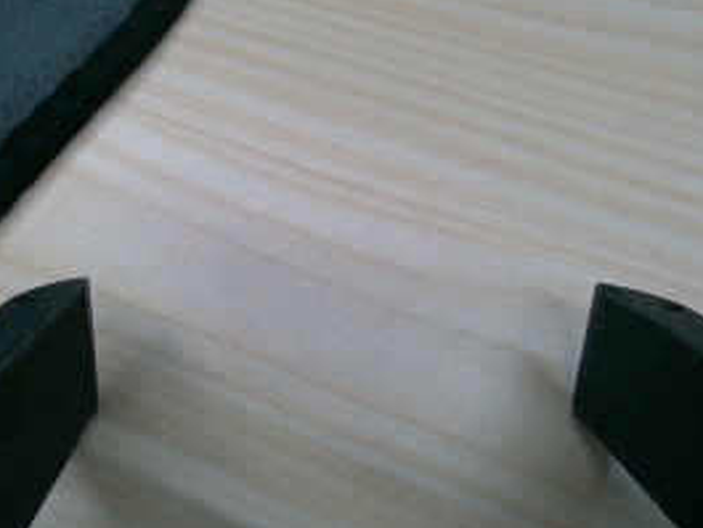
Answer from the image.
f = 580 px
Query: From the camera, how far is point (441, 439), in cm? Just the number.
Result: 9.9
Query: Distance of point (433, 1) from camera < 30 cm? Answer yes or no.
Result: Yes
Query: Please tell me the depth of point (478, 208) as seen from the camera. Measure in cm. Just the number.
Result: 12.4
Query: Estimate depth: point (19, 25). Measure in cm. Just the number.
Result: 13.5
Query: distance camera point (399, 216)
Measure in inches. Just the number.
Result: 4.7
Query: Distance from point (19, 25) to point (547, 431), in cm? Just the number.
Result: 14.9
